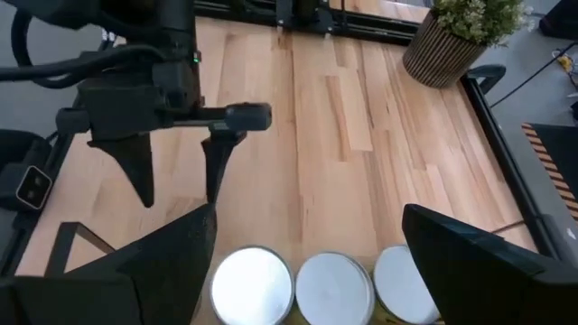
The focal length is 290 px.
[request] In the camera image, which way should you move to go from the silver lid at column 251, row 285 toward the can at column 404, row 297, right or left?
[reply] right
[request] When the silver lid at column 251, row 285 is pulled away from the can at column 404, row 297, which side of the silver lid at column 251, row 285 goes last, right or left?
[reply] right
